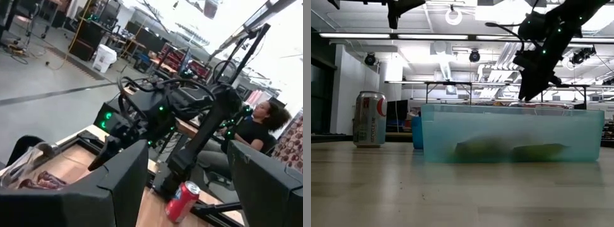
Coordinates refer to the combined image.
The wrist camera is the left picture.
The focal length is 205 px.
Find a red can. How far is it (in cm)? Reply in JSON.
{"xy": [182, 200], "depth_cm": 60.4}
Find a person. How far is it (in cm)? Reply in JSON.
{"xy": [255, 129], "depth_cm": 205.9}
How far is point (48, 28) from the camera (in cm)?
517.1
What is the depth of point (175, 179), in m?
0.716
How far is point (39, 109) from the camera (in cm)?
240.4
